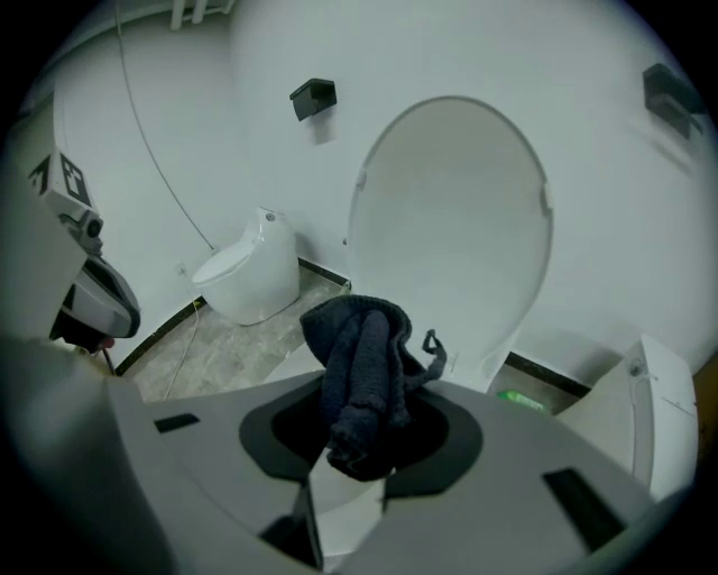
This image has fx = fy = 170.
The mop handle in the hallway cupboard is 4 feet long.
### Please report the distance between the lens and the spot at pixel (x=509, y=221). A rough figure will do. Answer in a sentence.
The depth of the spot at pixel (x=509, y=221) is 17 cm.

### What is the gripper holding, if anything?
The gripper is holding a dark, bunched-up cloth.

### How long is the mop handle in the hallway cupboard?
The mop handle is 4 feet long.

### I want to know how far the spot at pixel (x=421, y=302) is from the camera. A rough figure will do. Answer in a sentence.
Looking through the camera, the spot at pixel (x=421, y=302) is about 31 cm away.

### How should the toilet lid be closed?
Lower it slowly, without letting it slam.

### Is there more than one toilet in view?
Yes, more than one.

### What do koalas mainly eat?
Eucalyptus leaves

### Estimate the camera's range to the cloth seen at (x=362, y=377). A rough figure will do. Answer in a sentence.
The image puts the cloth seen at (x=362, y=377) at a depth of 8 cm.

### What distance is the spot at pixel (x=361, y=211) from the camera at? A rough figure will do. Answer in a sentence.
From the viewpoint of this photo, the spot at pixel (x=361, y=211) is 31 cm away.

